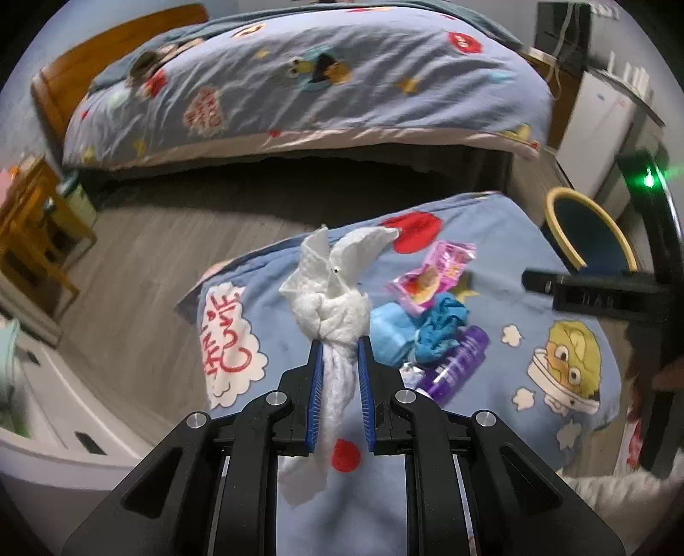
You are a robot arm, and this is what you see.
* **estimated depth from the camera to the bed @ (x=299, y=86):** 18.1 inches.
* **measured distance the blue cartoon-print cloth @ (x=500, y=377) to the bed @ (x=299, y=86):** 25.3 inches.
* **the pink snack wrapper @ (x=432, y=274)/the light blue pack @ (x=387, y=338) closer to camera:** The light blue pack.
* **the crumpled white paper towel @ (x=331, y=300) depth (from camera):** 4.7 inches.
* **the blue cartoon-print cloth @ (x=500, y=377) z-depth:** 9.6 inches.
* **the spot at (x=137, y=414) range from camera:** 16.8 inches.
